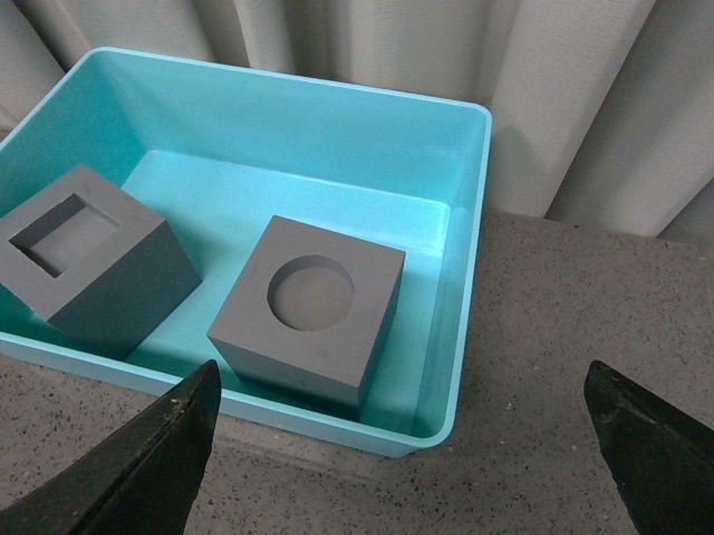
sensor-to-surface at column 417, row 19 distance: 0.293 m.
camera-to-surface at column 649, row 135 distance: 0.328 m.
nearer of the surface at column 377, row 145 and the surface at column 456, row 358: The surface at column 456, row 358.
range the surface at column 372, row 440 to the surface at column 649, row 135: 0.302 m.
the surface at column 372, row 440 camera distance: 0.217 m.
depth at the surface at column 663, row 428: 0.077 m.
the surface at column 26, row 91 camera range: 0.386 m.
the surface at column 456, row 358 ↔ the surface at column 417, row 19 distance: 0.224 m.
